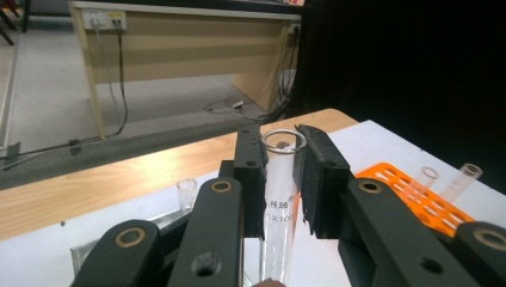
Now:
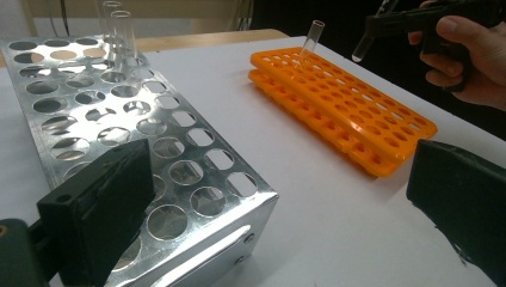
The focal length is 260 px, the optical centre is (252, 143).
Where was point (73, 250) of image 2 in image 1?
on the gripper
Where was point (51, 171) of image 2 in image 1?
out of view
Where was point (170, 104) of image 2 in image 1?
out of view
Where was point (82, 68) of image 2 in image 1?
out of view
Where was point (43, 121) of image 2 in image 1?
out of view
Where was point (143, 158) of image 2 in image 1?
on the gripper
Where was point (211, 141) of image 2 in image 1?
out of view
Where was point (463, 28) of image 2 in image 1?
out of view
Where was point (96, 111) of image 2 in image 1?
out of view
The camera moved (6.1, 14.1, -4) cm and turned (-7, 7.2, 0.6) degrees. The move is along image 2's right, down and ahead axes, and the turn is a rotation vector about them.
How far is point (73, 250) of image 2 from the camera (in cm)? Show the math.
Match in image 1: it moves with the camera, so can't triangulate
Depth ≈ 5.6 cm
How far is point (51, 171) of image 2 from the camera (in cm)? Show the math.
Match in image 1: out of view, so can't triangulate
Depth ≈ 13.3 cm
